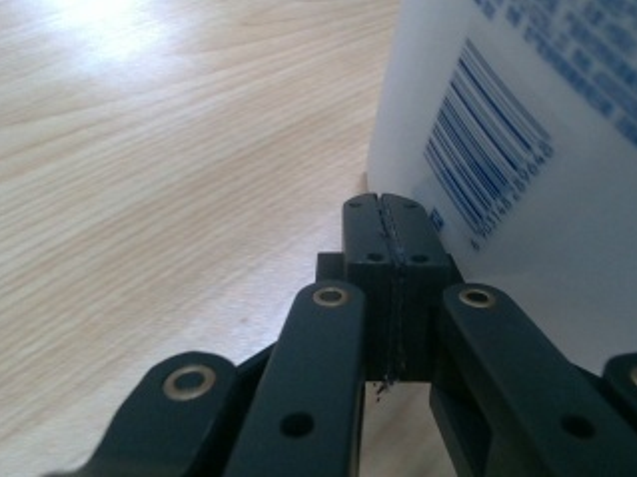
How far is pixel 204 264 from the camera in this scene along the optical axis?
0.431ft

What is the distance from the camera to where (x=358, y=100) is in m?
0.16

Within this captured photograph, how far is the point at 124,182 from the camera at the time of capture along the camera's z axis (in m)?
0.14

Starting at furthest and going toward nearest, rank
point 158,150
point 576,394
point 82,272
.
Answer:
point 158,150
point 82,272
point 576,394

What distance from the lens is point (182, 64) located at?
169mm

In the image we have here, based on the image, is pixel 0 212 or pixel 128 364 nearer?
pixel 128 364

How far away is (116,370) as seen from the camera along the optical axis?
0.12 m

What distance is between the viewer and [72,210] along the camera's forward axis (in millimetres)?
140

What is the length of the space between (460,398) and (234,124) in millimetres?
119

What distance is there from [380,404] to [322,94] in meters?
0.11

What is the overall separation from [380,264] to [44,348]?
9.6 cm

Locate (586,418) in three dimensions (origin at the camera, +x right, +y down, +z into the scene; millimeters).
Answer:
(32, 22, 50)

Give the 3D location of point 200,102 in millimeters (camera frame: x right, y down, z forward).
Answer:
(-42, -49, 161)

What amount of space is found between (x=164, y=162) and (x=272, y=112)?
41mm

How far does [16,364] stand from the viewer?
4.68 inches

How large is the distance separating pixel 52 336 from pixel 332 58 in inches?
5.28

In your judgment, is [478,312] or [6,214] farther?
[6,214]

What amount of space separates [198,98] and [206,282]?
2.85 inches

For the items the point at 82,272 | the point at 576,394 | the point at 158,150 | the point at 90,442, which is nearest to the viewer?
the point at 576,394

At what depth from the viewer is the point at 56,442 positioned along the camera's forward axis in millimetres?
110

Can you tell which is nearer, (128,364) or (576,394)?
(576,394)

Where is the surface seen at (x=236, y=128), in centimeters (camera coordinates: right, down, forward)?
(-2.8, -3.9, 15.5)

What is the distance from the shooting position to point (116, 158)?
0.15 meters
